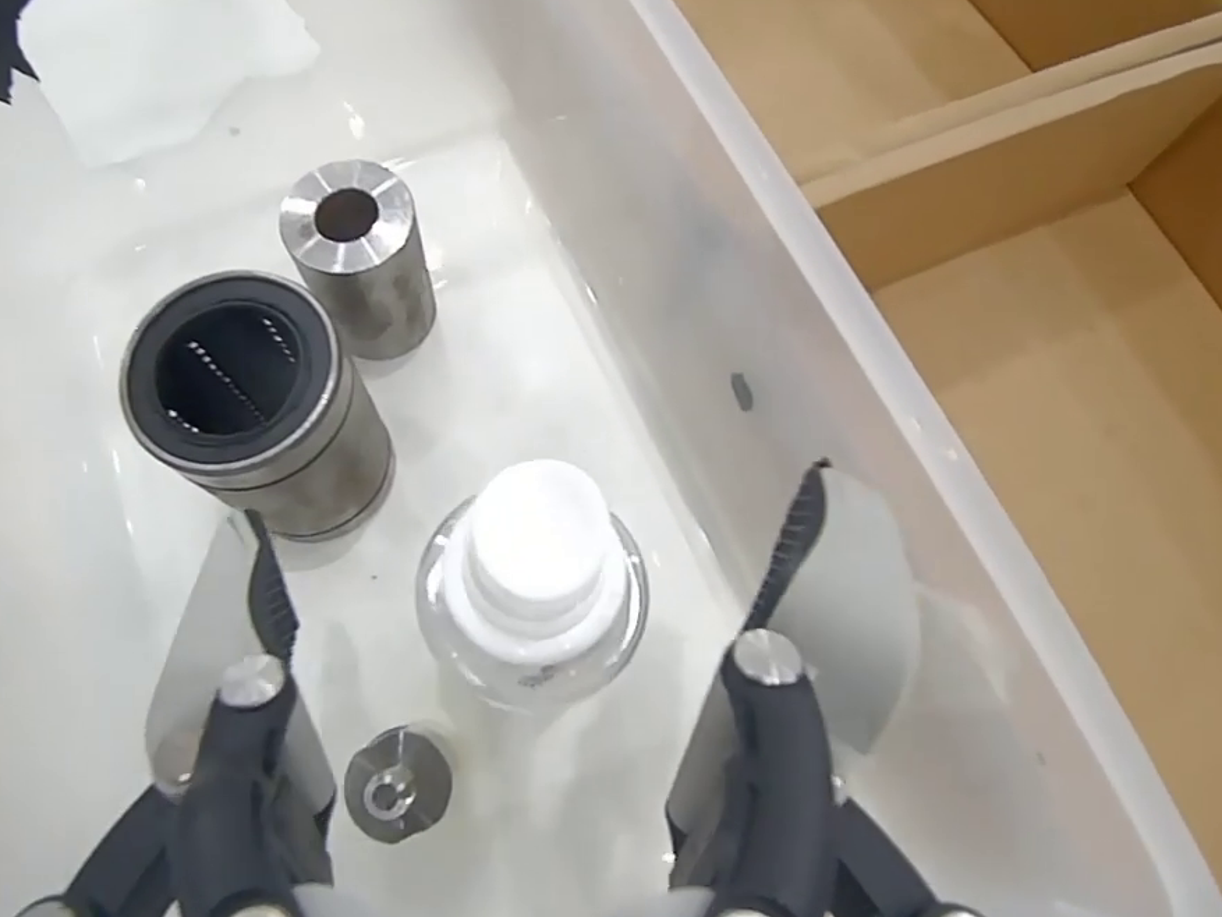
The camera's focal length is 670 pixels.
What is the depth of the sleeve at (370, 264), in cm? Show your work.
Actual size ≈ 6.0 cm
Edge pixels: (321, 165), (412, 349)
Size in the image = √((412 - 321)² + (349 - 165)²) = 205 px
Depth = focal length · actual size / size in the image = 670 · 6.0 / 205 = 19.6 cm
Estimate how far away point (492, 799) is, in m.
0.193
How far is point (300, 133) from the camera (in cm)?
22.5
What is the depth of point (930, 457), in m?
0.115
